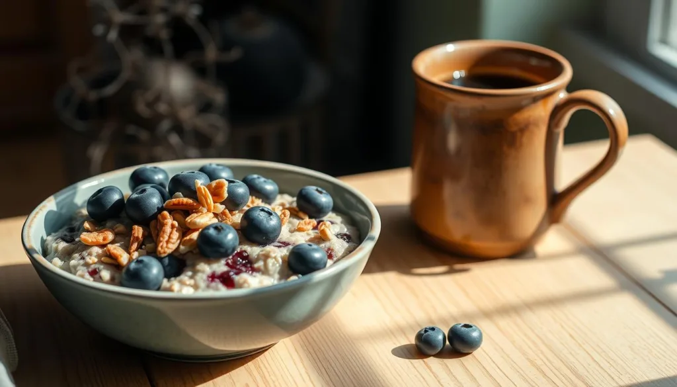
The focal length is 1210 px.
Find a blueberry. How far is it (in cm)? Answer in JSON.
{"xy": [143, 274], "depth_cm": 53.2}
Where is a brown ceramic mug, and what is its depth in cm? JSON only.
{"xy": [496, 143], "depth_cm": 63.9}
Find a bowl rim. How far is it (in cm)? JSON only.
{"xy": [205, 296], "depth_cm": 52.0}
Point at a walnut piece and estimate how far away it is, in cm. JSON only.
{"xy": [167, 234], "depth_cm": 55.4}
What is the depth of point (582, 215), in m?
0.725
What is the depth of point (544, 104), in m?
0.636
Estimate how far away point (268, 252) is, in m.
0.556
